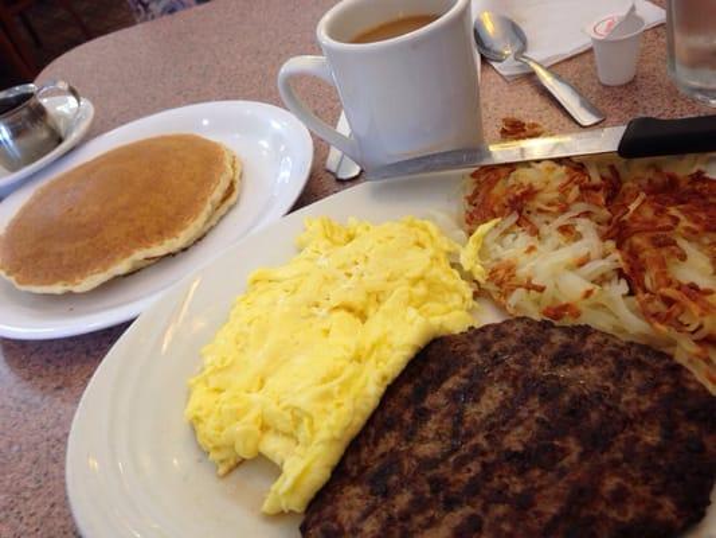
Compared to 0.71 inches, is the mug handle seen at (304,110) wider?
yes
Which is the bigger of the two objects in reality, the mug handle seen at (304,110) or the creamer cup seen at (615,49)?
the mug handle
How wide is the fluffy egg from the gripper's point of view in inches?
approx. 3.1 inches
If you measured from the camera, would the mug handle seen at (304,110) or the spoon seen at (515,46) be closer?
the mug handle
